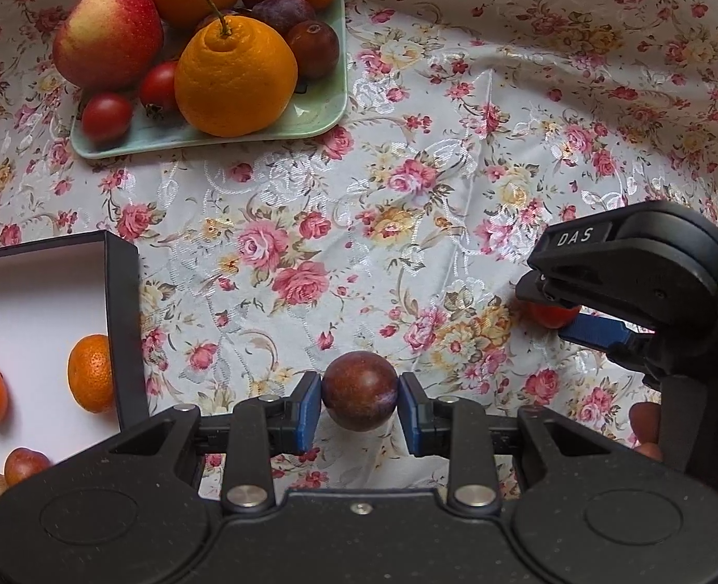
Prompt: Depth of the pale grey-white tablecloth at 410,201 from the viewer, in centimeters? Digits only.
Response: 21.3

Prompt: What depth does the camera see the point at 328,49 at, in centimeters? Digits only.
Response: 18.9

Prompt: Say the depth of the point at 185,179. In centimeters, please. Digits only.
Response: 20.0

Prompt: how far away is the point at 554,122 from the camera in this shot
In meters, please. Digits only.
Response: 0.238

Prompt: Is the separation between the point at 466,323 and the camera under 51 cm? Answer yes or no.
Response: Yes.

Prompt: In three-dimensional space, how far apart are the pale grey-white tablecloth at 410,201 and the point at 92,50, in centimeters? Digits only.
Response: 20.7

